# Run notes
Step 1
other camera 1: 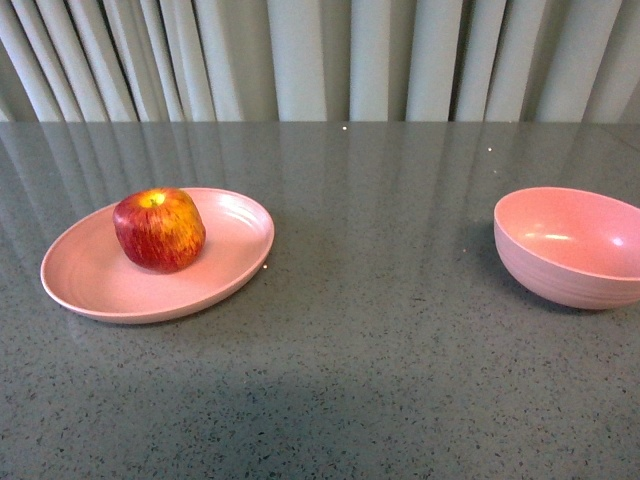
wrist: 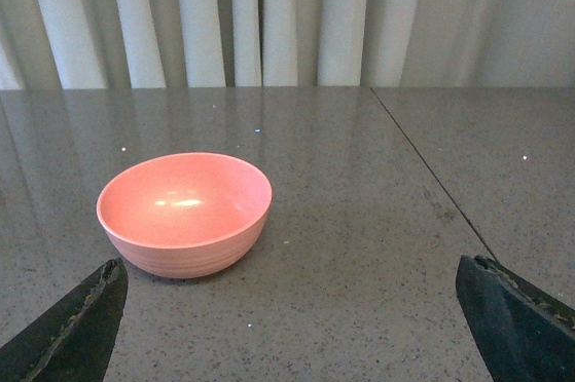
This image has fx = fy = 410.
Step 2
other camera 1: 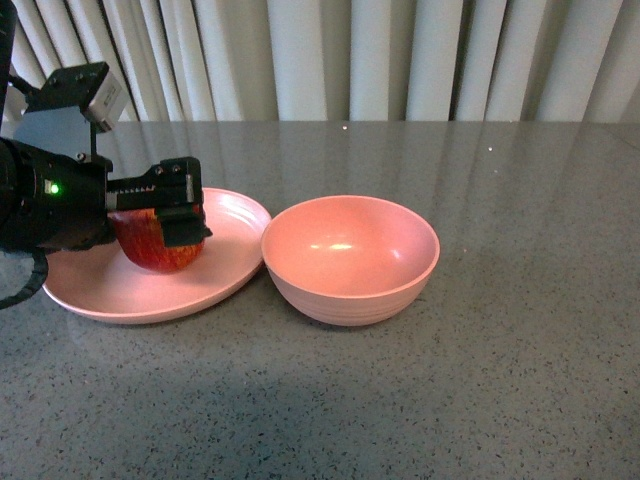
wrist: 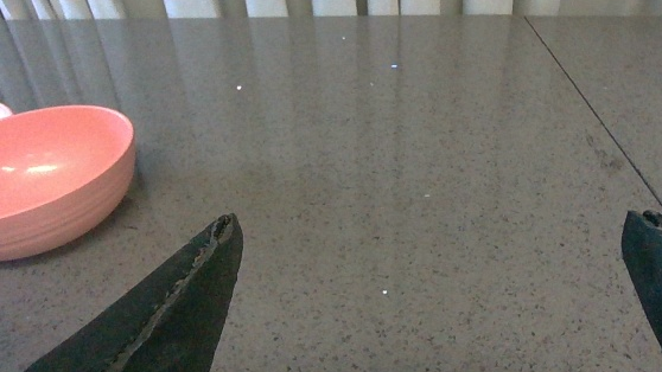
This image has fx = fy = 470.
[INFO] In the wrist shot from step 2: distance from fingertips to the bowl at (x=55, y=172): 14.8 inches
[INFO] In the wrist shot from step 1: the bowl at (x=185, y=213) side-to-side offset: left by 2.6 inches
